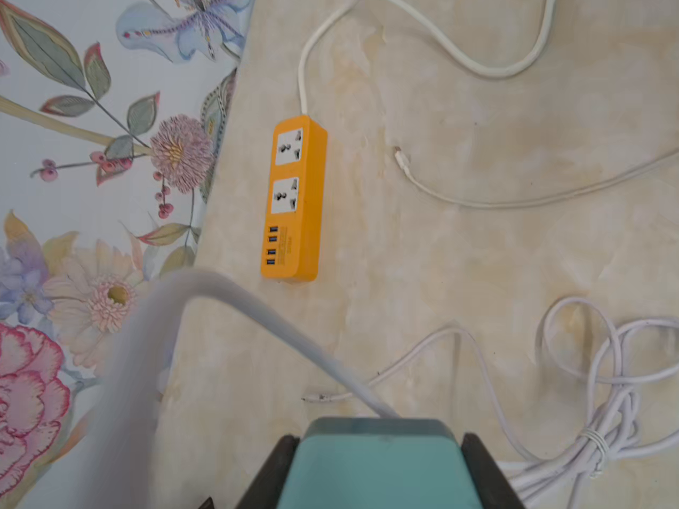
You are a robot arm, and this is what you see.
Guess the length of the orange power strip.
around 0.160 m
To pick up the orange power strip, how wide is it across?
around 0.056 m
